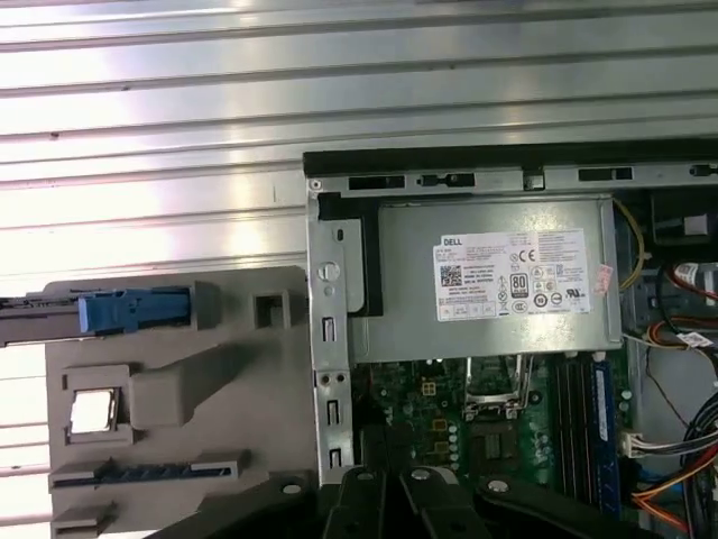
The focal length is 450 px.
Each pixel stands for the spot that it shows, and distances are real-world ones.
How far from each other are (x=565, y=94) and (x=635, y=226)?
0.149m

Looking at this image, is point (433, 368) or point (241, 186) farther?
point (241, 186)

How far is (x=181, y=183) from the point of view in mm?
380

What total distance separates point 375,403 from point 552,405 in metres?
0.144

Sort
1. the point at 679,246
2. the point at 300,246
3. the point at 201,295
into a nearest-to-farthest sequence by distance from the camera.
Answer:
the point at 679,246, the point at 201,295, the point at 300,246

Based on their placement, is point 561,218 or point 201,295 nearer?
point 561,218

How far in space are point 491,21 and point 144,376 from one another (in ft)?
1.297

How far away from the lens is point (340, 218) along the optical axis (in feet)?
0.685

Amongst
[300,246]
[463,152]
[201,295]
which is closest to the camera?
[463,152]

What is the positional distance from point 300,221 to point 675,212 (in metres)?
0.262

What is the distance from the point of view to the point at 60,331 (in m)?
0.218

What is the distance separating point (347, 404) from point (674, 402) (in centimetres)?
33.2

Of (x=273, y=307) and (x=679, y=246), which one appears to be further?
(x=273, y=307)

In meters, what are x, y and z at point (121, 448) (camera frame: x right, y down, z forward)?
(-0.192, 0.142, 0.361)

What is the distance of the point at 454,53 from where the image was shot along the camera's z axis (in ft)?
1.278

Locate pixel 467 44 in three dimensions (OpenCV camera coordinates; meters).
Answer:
(0.098, -0.203, 0.390)

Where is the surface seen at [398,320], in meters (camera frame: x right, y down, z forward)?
(0.021, 0.023, 0.219)

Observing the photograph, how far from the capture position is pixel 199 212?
1.243 ft

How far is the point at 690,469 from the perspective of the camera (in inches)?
12.23

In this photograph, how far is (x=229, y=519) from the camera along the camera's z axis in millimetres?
92

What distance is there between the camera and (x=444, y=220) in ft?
0.725

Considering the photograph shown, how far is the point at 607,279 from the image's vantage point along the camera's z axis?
22.2cm

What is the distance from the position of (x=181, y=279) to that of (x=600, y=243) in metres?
0.309
